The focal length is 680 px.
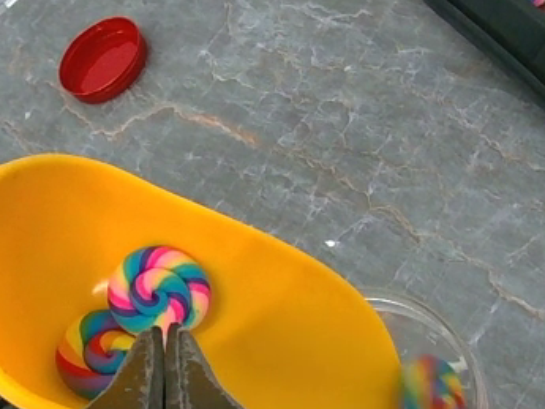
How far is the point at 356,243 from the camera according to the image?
335 millimetres

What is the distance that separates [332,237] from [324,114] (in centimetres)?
7.6

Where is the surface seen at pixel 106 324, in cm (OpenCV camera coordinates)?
(-4.1, 3.0, 16.5)

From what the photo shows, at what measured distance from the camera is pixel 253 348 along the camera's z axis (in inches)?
6.78

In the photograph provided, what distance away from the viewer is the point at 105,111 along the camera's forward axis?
0.45 m

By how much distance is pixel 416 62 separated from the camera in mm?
377

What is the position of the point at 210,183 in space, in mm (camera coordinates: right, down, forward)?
(-36, -11, 386)

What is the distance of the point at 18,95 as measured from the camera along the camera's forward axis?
1.624 feet

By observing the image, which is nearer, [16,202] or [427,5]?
[16,202]

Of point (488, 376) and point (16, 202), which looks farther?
point (488, 376)

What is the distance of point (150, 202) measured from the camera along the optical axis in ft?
0.54

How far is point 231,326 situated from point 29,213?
58 mm

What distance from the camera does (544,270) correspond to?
0.30 meters

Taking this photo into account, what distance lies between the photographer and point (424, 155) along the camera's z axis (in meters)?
0.35

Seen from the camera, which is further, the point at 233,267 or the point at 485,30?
the point at 485,30

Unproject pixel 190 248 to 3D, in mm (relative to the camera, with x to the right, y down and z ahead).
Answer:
(-21, 11, 171)

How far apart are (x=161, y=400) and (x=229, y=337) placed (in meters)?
0.07

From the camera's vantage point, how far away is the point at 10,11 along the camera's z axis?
555 millimetres

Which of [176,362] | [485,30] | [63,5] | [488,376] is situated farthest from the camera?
[63,5]

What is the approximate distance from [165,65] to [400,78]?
15.6cm

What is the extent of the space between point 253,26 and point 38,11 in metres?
0.20

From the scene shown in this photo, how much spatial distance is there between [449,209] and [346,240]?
48 millimetres

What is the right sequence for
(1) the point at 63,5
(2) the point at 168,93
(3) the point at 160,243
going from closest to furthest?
1. (3) the point at 160,243
2. (2) the point at 168,93
3. (1) the point at 63,5
